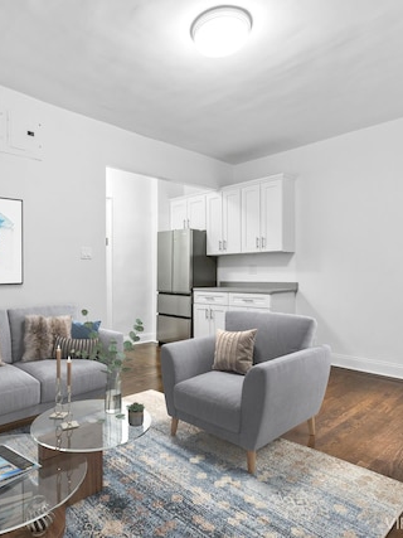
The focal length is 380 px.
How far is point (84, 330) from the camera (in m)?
3.301
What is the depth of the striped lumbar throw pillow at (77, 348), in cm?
318.8
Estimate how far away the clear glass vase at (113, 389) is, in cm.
220.5
